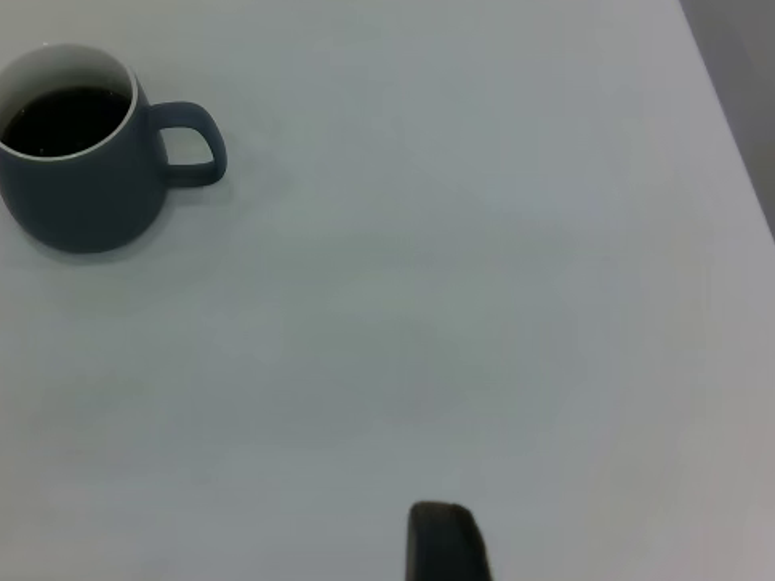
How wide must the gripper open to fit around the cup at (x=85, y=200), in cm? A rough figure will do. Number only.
10
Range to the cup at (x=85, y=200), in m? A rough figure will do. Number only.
0.51
